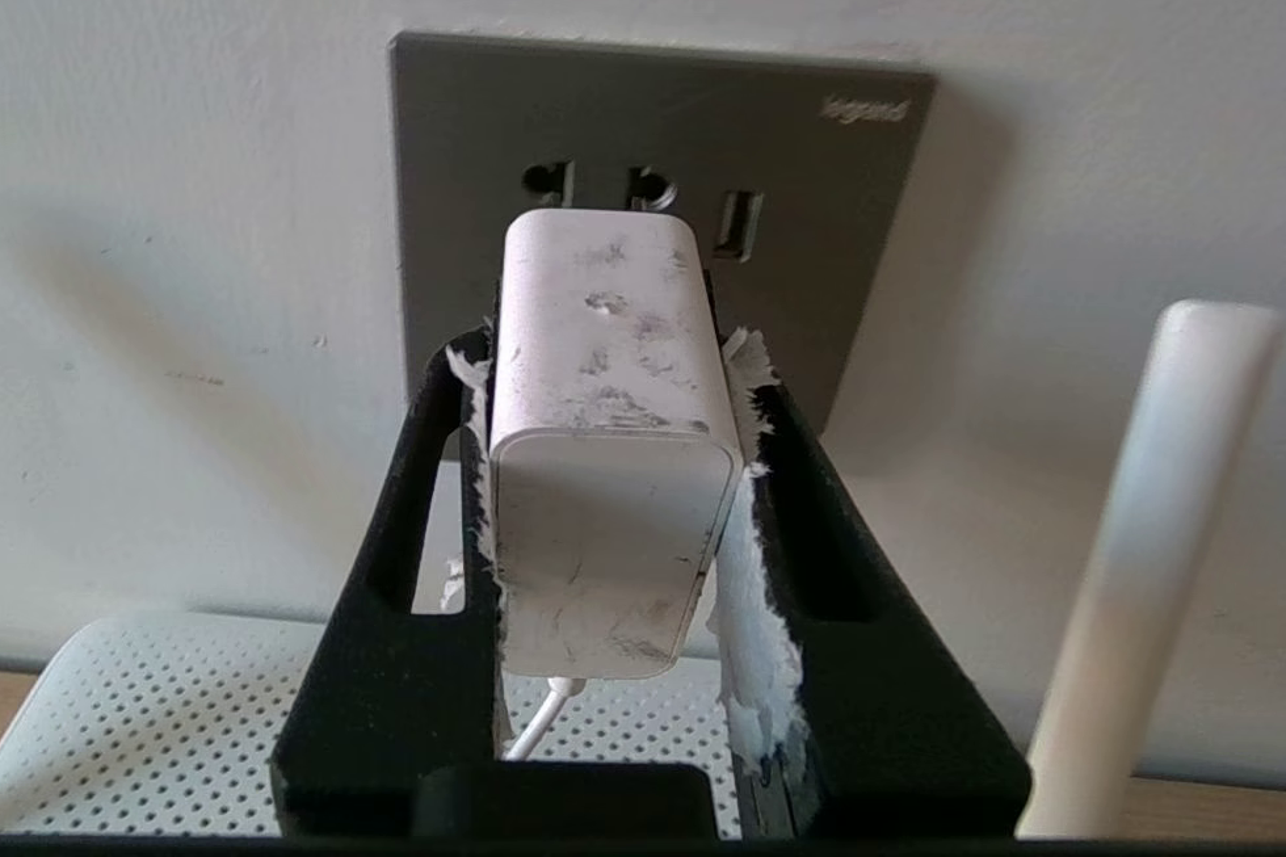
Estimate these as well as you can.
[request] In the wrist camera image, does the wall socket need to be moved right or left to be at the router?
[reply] left
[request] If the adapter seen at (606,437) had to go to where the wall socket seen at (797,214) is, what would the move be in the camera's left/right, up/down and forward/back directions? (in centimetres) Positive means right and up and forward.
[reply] [4.2, 3.8, 6.3]
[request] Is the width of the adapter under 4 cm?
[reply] Yes.
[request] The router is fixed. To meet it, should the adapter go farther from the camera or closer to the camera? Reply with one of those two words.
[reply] farther
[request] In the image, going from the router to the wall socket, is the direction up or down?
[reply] up
